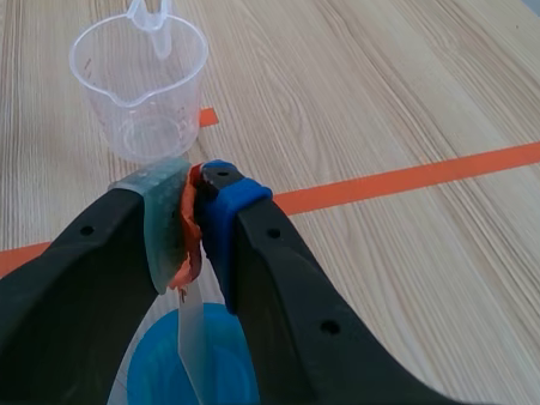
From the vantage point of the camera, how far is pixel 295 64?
0.44 meters

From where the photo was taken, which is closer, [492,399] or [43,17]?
[492,399]

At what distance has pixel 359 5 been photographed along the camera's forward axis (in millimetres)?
507

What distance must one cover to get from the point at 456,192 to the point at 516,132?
9.5cm

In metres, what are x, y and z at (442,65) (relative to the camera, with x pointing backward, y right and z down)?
(-0.454, 0.166, -0.133)

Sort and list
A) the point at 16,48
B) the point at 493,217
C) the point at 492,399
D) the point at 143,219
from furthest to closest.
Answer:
the point at 16,48 > the point at 493,217 > the point at 492,399 > the point at 143,219

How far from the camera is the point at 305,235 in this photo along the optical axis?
33.6 centimetres

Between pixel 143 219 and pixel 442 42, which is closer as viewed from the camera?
pixel 143 219

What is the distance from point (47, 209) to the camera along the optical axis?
33.3cm

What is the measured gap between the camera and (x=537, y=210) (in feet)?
1.19

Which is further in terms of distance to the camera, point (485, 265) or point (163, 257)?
point (485, 265)

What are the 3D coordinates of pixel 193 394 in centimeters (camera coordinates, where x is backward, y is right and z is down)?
(-25.9, -4.2, 10.4)

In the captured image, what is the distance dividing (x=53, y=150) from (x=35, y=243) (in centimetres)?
8.6

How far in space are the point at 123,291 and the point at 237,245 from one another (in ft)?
0.08

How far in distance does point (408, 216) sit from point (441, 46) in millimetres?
219

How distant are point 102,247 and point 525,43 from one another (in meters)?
0.52

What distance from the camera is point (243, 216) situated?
98mm

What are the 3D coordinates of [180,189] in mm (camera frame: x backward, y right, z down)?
(-119, -23, -3)

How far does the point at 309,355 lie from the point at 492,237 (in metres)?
0.32

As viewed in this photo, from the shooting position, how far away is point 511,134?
406mm

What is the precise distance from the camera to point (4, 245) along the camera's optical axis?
1.030 feet

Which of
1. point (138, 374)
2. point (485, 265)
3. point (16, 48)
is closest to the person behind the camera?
point (138, 374)

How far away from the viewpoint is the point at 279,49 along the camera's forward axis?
1.489 feet
